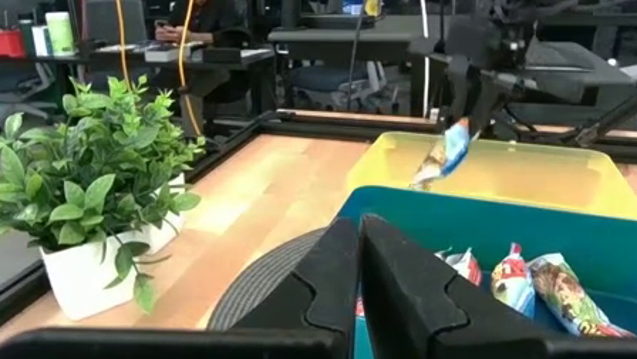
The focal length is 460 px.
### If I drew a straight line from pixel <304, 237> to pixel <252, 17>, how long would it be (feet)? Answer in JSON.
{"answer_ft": 8.9}

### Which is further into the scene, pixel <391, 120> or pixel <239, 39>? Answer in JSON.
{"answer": "pixel <239, 39>"}

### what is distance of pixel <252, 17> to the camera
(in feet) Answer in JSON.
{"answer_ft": 9.6}

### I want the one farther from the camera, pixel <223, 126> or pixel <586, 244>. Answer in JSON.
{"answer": "pixel <223, 126>"}

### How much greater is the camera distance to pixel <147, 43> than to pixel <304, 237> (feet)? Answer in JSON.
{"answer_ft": 6.0}

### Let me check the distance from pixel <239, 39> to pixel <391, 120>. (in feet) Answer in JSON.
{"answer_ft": 5.5}

